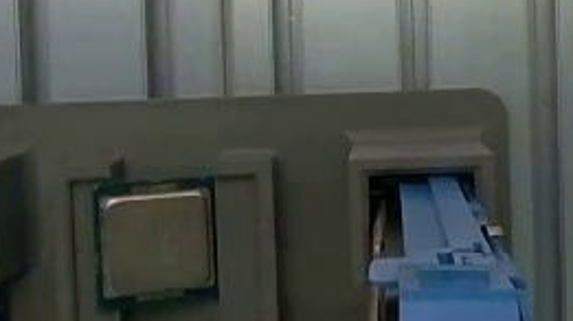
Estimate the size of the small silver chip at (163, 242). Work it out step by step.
Real size ~ 3.3 cm
Edges: (99, 246), (212, 239)
Size in the image = sqrt((212 - 99)**2 + (246 - 239)**2) = 113 px
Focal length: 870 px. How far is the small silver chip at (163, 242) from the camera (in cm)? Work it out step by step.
Distance = focal length * real size / size in the image = 870 * 3.3 / 113 = 25.4 cm
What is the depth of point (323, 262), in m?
0.265
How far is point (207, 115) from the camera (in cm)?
26.4
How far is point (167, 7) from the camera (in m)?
0.273
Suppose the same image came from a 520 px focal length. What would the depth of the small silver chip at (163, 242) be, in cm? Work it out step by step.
Distance = focal length * real size / size in the image = 520 * 3.3 / 113 = 15.2 cm
